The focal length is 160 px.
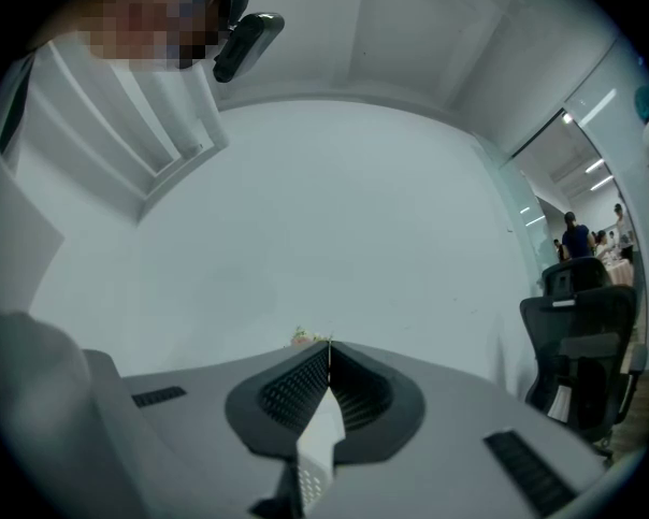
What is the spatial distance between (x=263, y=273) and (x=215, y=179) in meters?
0.513

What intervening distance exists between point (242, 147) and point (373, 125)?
73.7cm

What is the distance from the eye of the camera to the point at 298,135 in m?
0.706

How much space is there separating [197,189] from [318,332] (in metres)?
0.802

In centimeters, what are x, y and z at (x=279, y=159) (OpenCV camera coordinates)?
(-20.5, -45.3, 65.8)

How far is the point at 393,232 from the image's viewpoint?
586 mm

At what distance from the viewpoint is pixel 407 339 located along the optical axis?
49.2cm

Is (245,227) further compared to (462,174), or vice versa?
(462,174)

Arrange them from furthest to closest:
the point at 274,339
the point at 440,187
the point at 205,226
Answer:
the point at 440,187
the point at 205,226
the point at 274,339

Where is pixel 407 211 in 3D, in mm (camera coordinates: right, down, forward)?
(346, -202, 614)

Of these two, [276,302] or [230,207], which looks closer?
[276,302]

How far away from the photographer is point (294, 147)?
2.235 ft

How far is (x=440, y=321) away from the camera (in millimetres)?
506

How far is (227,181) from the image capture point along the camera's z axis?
62.1 centimetres

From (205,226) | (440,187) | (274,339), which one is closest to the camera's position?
(274,339)

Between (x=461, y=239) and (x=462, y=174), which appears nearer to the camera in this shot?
(x=461, y=239)

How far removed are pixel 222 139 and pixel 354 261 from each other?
877mm

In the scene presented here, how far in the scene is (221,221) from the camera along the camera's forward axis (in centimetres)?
56.9

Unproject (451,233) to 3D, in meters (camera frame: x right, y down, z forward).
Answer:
(0.559, -0.114, 0.597)

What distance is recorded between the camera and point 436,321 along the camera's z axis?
1.660ft

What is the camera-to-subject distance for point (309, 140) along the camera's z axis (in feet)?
2.294

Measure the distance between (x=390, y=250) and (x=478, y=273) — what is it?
1.485 ft

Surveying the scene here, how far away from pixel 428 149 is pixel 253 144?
3.161 feet
